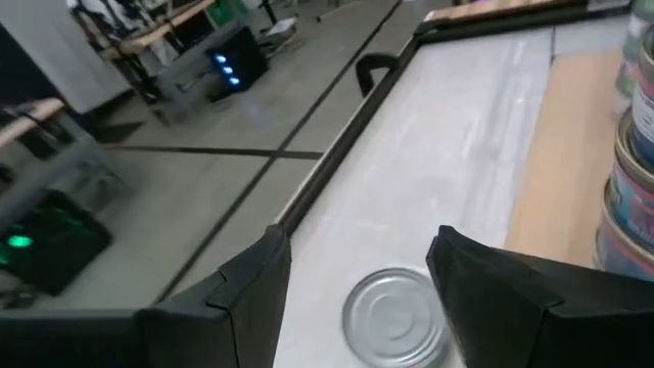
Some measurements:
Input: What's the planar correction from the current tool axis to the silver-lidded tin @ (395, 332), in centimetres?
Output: 4.4 centimetres right / 15.1 centimetres down
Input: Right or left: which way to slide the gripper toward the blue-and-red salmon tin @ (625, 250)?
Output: right
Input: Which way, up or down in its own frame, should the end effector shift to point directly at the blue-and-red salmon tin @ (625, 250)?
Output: down
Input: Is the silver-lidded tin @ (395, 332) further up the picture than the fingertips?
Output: no
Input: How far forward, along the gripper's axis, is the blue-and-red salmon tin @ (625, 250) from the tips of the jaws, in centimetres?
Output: 5.6 centimetres
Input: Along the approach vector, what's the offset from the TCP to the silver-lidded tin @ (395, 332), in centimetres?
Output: 12.0 centimetres
